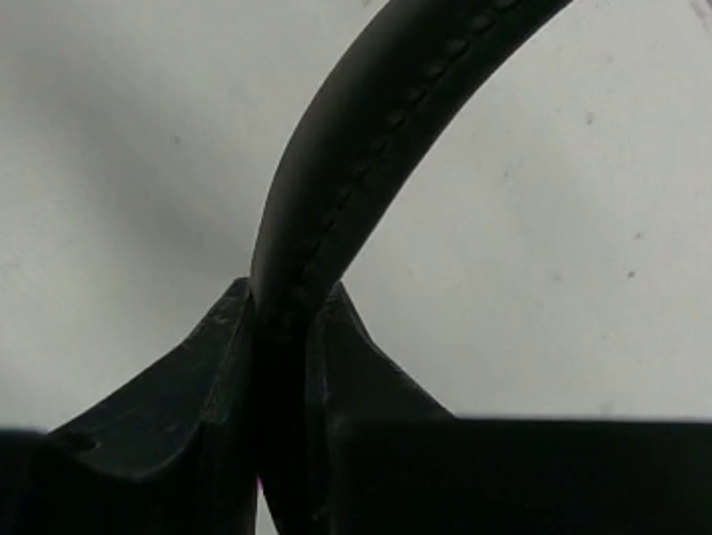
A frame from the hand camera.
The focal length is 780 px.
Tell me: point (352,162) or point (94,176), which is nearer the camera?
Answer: point (352,162)
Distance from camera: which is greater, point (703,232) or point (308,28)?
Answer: point (703,232)
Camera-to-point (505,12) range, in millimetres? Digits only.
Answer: 103
